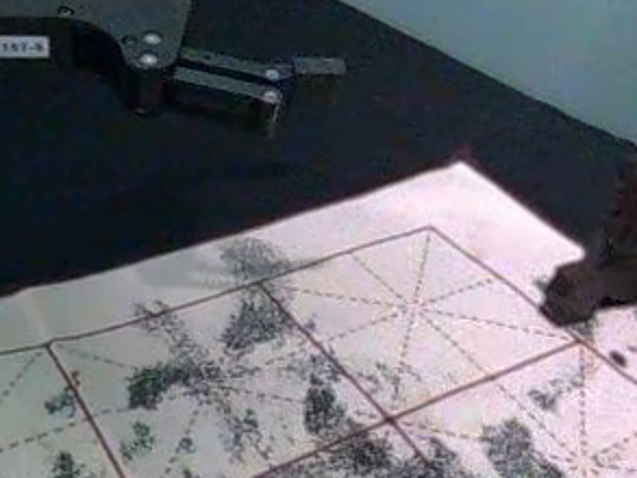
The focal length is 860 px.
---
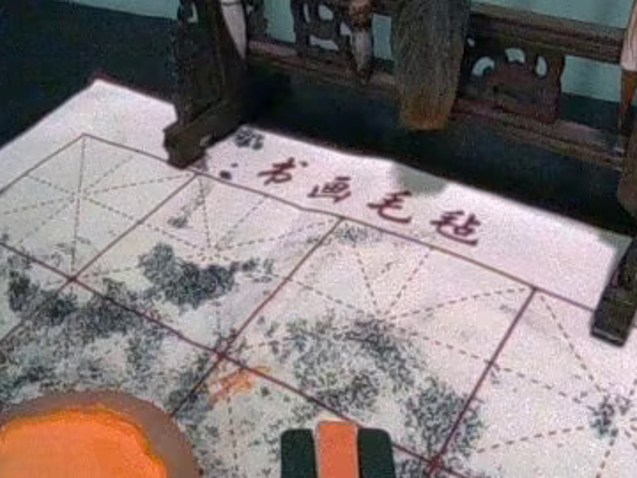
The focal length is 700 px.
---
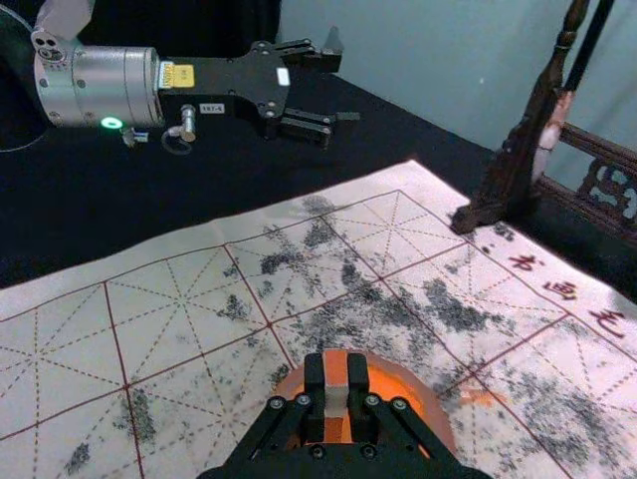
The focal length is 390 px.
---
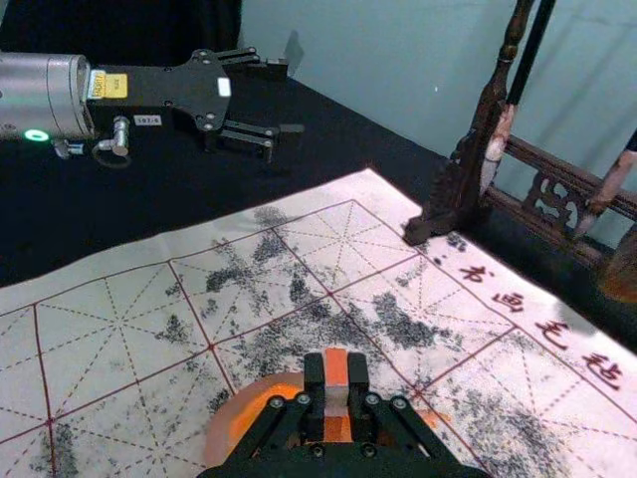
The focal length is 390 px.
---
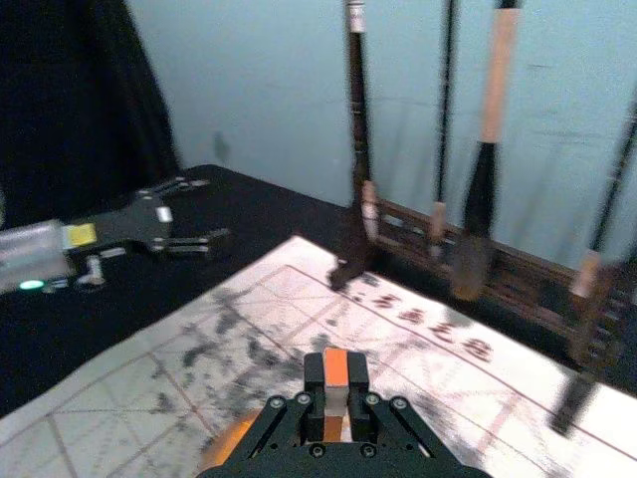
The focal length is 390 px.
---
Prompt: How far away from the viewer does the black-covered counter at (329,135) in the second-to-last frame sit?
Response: about 534 mm

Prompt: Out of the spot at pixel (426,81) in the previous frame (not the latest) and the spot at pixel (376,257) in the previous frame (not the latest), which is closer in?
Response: the spot at pixel (376,257) in the previous frame (not the latest)

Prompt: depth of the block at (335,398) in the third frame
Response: about 154 mm

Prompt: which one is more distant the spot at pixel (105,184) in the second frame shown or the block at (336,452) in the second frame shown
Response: the spot at pixel (105,184) in the second frame shown

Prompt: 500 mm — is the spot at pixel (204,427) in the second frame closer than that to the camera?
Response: yes

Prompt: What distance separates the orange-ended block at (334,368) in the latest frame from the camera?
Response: about 147 mm

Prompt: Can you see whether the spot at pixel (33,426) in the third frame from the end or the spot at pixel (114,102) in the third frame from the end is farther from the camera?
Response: the spot at pixel (114,102) in the third frame from the end

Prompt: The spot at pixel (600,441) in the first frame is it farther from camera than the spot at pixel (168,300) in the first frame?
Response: no

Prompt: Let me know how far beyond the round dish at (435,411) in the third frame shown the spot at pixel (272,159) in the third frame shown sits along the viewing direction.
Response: about 256 mm

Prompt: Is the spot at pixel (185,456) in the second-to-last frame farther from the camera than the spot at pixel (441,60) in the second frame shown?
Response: no

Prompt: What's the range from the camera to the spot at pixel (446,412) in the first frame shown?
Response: about 319 mm

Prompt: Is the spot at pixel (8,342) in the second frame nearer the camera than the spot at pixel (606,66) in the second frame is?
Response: yes

